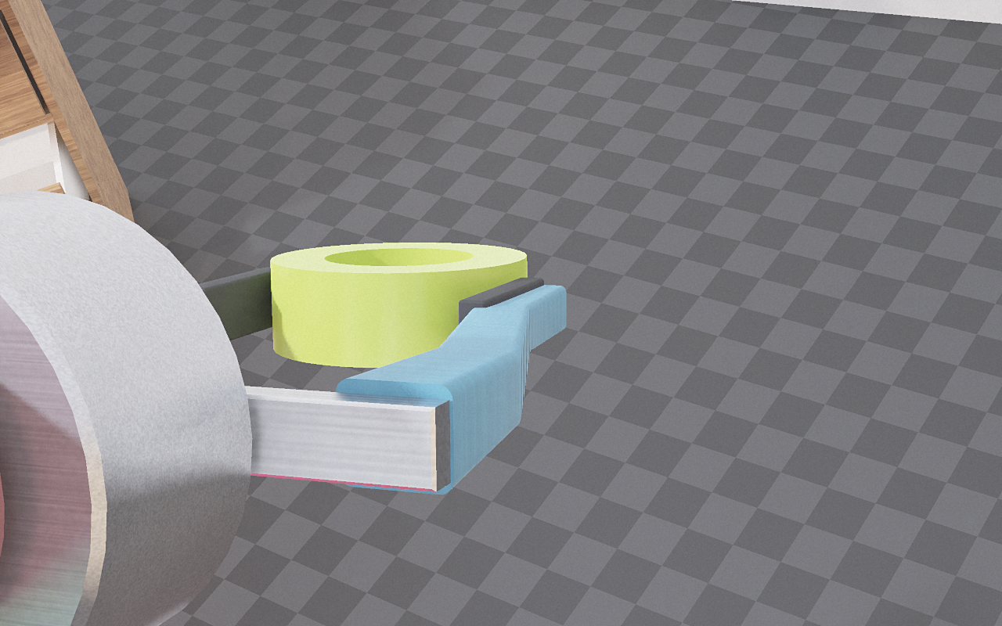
Input: what is distance of the spot at (148, 276) to the camera
Use centimeters.
Output: approximately 21.2 cm
Input: Compute the norm of the vector from the spot at (363, 255) to the spot at (416, 256). Use centimeters.
Output: approximately 1.2 cm
Input: Is the spot at (416, 256) at a shallower depth than the spot at (398, 132)?
Output: yes
Input: Check whether the distance from the camera to the spot at (326, 362) exceeds 15 cm.
Output: yes
Input: The spot at (154, 621) and the spot at (148, 276): distance (centimeters)?
Output: approximately 4.7 cm
Input: What's the range from the camera to the spot at (575, 300) (centimeters)?
Output: approximately 188.6 cm
